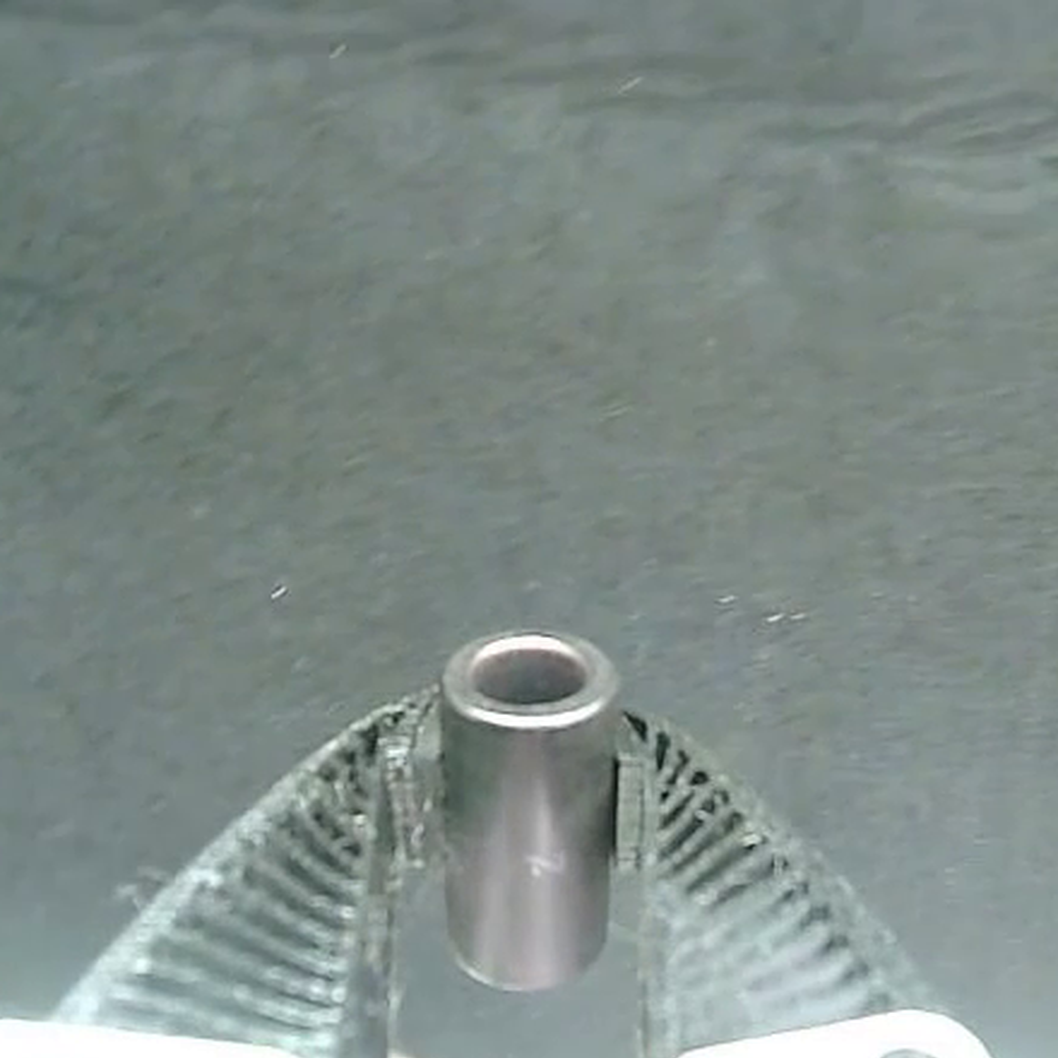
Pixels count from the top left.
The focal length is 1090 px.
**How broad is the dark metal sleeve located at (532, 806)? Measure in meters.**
0.020 m

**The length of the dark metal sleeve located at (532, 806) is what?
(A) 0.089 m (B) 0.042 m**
B

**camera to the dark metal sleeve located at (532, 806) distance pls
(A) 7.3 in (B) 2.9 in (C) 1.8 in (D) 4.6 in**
D

